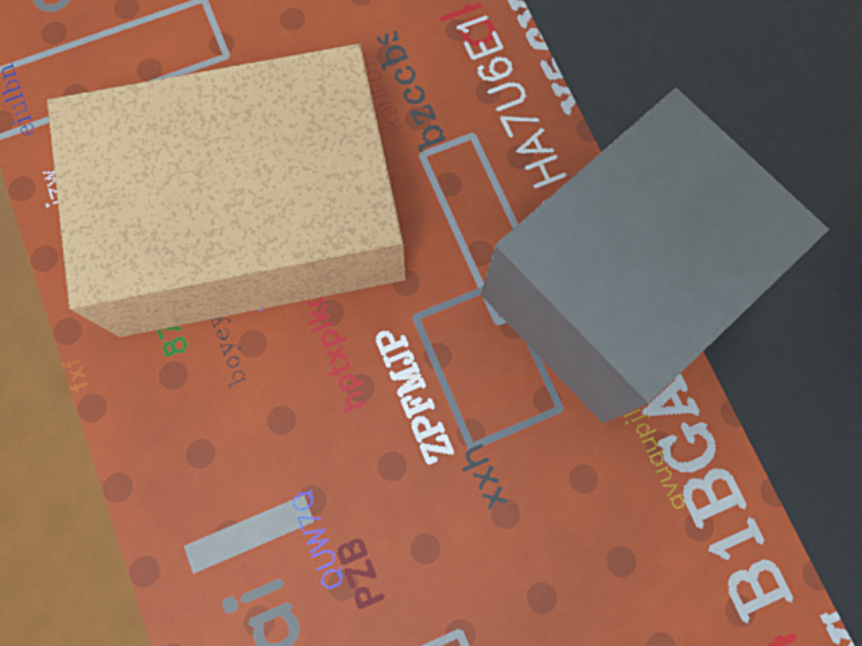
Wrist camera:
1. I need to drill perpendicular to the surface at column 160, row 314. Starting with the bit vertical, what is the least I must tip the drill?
90°.
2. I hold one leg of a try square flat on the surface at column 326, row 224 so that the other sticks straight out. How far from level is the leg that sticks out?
90°.
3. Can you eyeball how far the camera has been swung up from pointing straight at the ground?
13°.
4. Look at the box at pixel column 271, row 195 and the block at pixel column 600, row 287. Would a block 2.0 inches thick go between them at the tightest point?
No.
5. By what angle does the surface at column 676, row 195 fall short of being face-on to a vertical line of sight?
0°.
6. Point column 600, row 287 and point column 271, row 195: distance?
5.0 inches.
